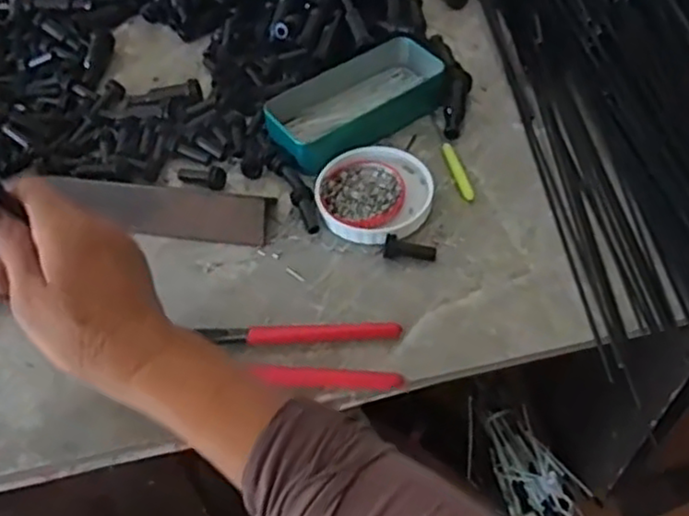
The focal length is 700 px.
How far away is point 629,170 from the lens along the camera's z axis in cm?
54.4

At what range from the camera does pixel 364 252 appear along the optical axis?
1.709ft

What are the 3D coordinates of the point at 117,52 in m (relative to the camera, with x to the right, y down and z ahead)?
(-0.226, -0.205, 0.699)

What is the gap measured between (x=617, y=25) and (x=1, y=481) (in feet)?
1.971

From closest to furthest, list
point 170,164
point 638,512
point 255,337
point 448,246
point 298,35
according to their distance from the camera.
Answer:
point 255,337
point 448,246
point 170,164
point 298,35
point 638,512

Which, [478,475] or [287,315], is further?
[478,475]

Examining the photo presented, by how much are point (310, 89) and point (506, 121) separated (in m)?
0.175

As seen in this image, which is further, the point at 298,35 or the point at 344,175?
the point at 298,35

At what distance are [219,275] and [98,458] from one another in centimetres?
15.0

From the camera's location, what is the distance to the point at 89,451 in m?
0.439

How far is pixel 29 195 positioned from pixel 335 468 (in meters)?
0.206

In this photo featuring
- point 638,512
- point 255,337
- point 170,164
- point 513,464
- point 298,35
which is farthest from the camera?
point 513,464

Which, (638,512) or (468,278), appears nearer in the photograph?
(468,278)

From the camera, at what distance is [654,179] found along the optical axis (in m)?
0.533

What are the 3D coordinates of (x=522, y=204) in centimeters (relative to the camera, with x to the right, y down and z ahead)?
(14.0, -4.3, 54.5)

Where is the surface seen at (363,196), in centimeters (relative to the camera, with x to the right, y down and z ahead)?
(1.5, -4.8, 54.7)

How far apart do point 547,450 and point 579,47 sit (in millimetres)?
749

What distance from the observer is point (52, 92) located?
65.4 cm

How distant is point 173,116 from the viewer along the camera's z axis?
0.606 metres

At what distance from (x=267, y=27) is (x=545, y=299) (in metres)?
0.392

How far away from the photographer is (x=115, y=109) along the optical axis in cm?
63.2

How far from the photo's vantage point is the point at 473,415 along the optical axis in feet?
4.059

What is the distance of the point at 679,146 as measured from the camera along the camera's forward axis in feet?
1.755
